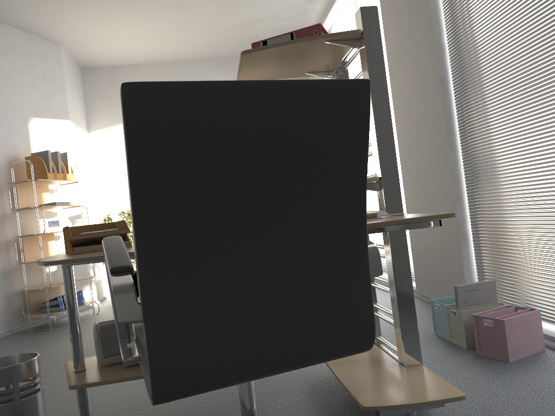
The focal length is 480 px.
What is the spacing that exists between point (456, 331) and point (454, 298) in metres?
0.28

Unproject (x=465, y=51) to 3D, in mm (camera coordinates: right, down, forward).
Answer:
(1118, -931, 2862)

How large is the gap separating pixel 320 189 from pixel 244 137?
7.8 inches

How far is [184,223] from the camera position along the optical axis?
89 cm

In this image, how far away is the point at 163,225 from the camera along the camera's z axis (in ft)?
2.87

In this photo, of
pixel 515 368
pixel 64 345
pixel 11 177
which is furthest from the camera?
pixel 11 177

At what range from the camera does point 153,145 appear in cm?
84

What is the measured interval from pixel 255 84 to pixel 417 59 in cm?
278

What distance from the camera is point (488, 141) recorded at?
2.74m

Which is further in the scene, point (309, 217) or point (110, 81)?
point (110, 81)

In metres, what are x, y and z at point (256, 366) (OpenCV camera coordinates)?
(-0.04, 0.32, 0.96)

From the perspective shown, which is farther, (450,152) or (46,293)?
(46,293)

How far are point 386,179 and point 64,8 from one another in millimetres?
4068

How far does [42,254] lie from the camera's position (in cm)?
440

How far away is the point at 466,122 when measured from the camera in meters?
2.95

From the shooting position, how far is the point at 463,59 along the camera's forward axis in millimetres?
2900

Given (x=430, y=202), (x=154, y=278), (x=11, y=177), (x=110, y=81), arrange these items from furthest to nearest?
(x=110, y=81), (x=11, y=177), (x=430, y=202), (x=154, y=278)

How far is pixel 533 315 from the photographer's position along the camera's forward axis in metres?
2.25

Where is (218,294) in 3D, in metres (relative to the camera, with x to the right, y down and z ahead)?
(-0.11, 0.17, 0.93)

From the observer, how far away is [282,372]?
3.31ft

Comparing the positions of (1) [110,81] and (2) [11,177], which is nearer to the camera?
(2) [11,177]

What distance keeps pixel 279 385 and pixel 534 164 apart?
1.64 m

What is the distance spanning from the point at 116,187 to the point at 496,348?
518 centimetres
